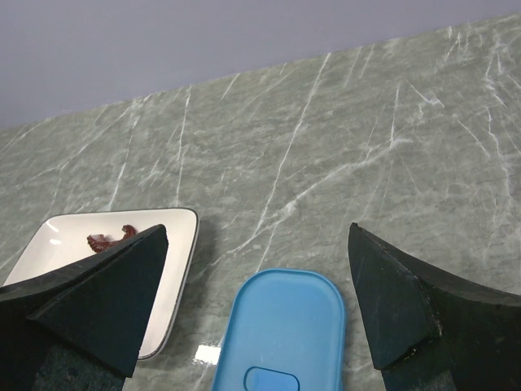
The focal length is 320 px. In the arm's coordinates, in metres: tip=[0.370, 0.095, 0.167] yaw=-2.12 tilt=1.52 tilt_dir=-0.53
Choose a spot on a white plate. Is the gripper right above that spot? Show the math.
White plate: at (59, 244)
Spot straight below the gripper: (323, 319)
Error right in the image ≈ -0.336 m
Error up in the image ≈ 0.119 m
Image right, in the arm's axes = (cos(yaw), sin(yaw)) = (cos(-2.12), sin(-2.12)) = (-0.522, -0.853)
Image up, in the arm's axes = (-sin(yaw), cos(yaw)) = (0.853, -0.522)
Move = error right * image right + error up * image up = -0.336 * (-0.522, -0.853) + 0.119 * (0.853, -0.522) = (0.277, 0.224) m
Goal = tip + move = (0.370, 0.095) + (0.277, 0.224) = (0.647, 0.319) m
Distance to move = sqrt(0.277^2 + 0.224^2) = 0.356 m
Lined up (within 0.02 m)? 0.356 >= 0.02, so no
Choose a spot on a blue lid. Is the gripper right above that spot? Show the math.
Blue lid: at (282, 345)
Spot straight below the gripper: (323, 319)
Error right in the image ≈ -0.036 m
Error up in the image ≈ -0.017 m
Image right, in the arm's axes = (cos(yaw), sin(yaw)) = (cos(-2.12), sin(-2.12)) = (-0.522, -0.853)
Image up, in the arm's axes = (-sin(yaw), cos(yaw)) = (0.853, -0.522)
Move = error right * image right + error up * image up = -0.036 * (-0.522, -0.853) + (-0.017) * (0.853, -0.522) = (0.004, 0.040) m
Goal = tip + move = (0.370, 0.095) + (0.004, 0.040) = (0.374, 0.135) m
Distance to move = sqrt(0.004^2 + 0.040^2) = 0.040 m
Lined up (within 0.02 m)? 0.040 >= 0.02, so no
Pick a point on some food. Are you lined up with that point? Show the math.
Food: at (98, 242)
Spot straight below the gripper: (323, 319)
Error right in the image ≈ -0.252 m
Error up in the image ≈ 0.103 m
Image right, in the arm's axes = (cos(yaw), sin(yaw)) = (cos(-2.12), sin(-2.12)) = (-0.522, -0.853)
Image up, in the arm's axes = (-sin(yaw), cos(yaw)) = (0.853, -0.522)
Move = error right * image right + error up * image up = -0.252 * (-0.522, -0.853) + 0.103 * (0.853, -0.522) = (0.219, 0.161) m
Goal = tip + move = (0.370, 0.095) + (0.219, 0.161) = (0.589, 0.256) m
Distance to move = sqrt(0.219^2 + 0.161^2) = 0.272 m
Lined up (within 0.02 m)? 0.272 >= 0.02, so no
